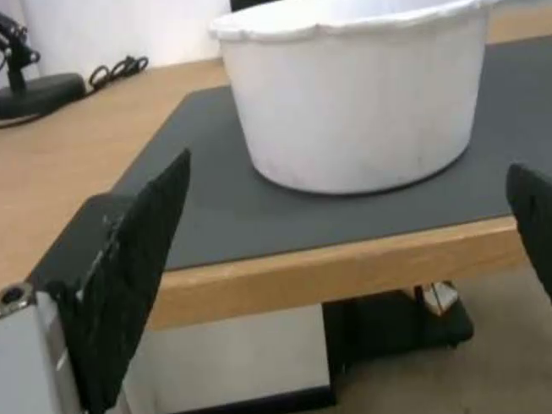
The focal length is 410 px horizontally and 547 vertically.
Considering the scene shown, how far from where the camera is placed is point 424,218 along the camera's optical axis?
26.3 cm

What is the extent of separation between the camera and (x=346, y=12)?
1.390ft

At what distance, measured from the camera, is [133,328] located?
0.10 m

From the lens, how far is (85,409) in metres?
0.09

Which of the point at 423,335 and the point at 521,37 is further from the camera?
the point at 423,335

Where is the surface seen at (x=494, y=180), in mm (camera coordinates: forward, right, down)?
(283, 158, -14)

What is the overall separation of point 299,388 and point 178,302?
3.171 ft

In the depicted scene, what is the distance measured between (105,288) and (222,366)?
1.11 m

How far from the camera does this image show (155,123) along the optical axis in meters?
0.54

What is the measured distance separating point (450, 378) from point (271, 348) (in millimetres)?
534

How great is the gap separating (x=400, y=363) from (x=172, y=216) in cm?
125.9

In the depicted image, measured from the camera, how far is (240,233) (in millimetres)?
290

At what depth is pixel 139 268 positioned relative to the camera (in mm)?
100

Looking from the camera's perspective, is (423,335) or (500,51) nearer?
(500,51)

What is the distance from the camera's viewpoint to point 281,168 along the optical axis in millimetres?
301

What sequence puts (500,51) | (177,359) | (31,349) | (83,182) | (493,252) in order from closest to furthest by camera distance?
(31,349) → (493,252) → (83,182) → (500,51) → (177,359)

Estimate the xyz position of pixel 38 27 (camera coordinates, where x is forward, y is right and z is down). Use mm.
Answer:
(862, -477, -273)

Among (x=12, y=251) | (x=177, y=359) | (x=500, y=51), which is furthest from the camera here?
(x=177, y=359)

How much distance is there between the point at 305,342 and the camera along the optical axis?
1.12m

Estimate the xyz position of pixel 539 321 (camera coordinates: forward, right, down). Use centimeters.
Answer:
(127.8, 85.9, 28.2)

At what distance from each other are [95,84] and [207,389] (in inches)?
27.39

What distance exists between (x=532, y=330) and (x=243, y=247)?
4.340ft

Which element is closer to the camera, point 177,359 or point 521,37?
point 521,37
